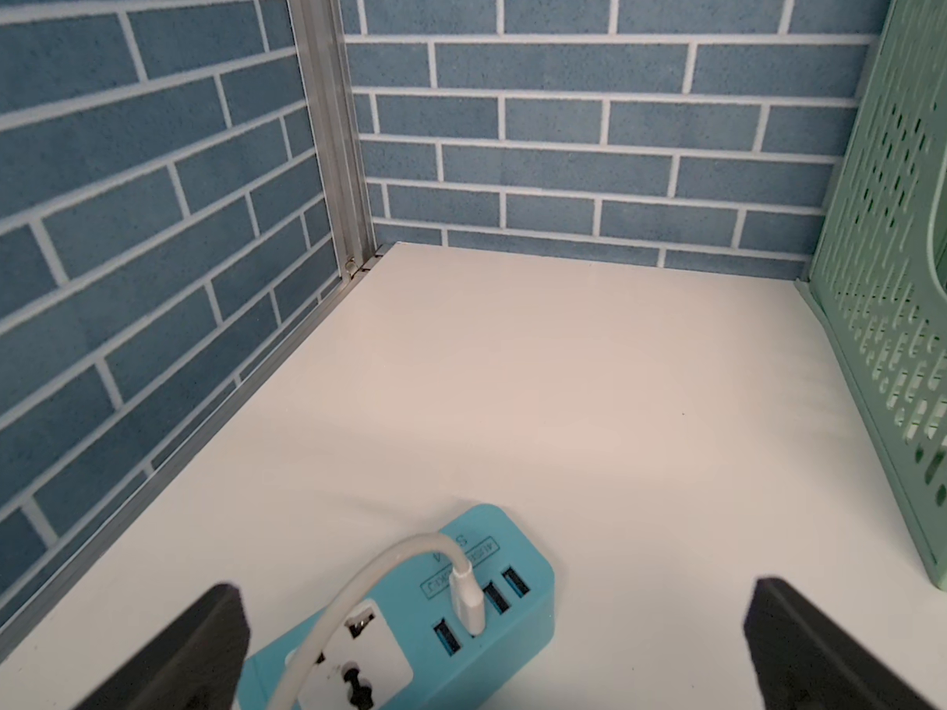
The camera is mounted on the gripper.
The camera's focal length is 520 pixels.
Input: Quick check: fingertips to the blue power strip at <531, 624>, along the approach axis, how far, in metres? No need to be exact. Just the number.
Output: 0.06
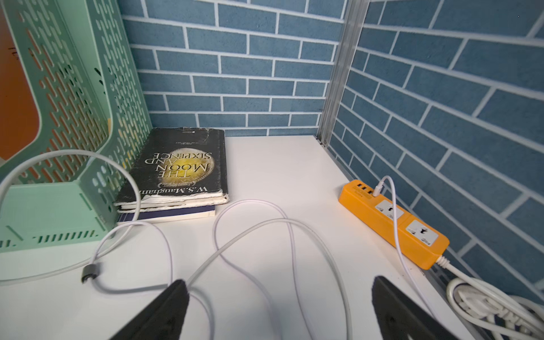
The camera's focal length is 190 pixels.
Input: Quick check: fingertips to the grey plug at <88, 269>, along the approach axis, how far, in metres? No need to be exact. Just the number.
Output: 0.08
